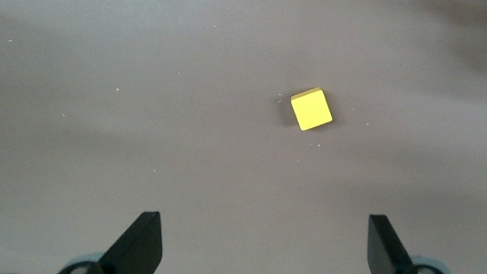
How much reach is still needed along the approach axis to get level with the yellow block, in centimetres? Reply in plain English.
=> Moving straight along its axis, the tool tip reaches the level of the yellow block after 36.3cm.
Is the gripper lined up with the yellow block to within 3cm? True or false?
=> False
